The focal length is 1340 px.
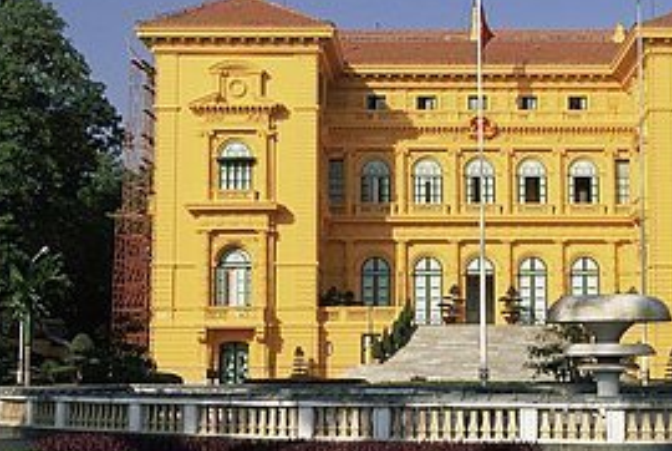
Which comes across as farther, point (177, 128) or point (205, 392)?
point (177, 128)

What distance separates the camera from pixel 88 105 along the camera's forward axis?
60981 millimetres

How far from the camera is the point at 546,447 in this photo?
21259mm

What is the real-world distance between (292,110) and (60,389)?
29.4 meters

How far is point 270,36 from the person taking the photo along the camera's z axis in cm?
5740

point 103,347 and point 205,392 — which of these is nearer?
point 205,392

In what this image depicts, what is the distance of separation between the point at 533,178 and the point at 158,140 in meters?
17.2

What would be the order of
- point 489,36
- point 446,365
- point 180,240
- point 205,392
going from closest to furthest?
point 205,392, point 446,365, point 180,240, point 489,36

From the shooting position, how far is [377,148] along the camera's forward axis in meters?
62.5

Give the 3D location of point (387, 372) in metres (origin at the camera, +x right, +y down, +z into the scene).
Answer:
(1.79, 5.12, 46.94)

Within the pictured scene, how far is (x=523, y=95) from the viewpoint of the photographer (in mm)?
62739

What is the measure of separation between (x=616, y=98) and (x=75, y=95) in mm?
24413

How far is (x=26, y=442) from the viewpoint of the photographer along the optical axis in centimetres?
2463

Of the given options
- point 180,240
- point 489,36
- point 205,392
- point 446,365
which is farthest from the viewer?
point 489,36

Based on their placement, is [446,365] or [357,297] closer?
[446,365]

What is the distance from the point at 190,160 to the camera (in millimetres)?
57644

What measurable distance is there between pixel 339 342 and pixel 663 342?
44.1ft

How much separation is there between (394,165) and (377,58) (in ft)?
18.0

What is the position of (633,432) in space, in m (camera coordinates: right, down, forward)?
(4.79, 3.34, 21.37)

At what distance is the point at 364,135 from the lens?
205 feet

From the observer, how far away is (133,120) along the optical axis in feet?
218

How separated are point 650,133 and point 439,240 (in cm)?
1111

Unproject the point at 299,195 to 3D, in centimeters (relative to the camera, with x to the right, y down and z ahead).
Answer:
(-150, -127, 5737)
